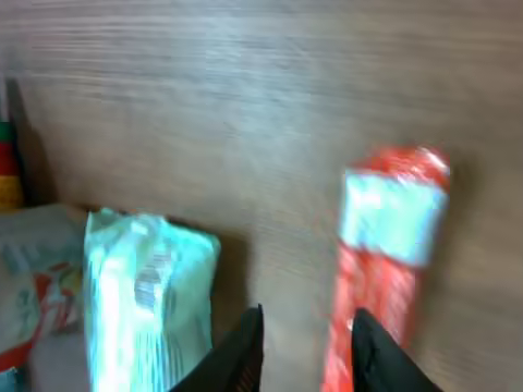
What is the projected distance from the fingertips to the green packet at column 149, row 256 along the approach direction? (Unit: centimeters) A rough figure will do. About 5 cm
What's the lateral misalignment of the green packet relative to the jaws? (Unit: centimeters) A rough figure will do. Left 7 cm
